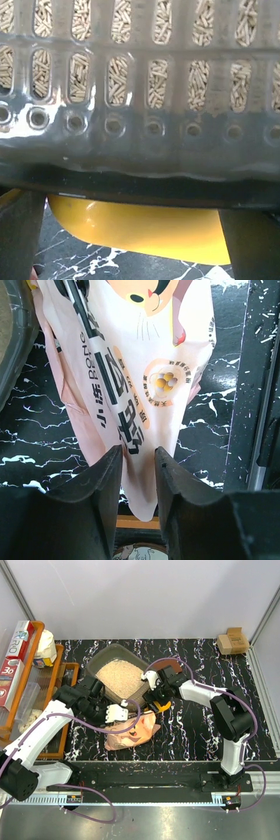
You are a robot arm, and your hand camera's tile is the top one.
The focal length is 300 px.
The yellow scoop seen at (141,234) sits 1 inch from the gripper's fingertips.
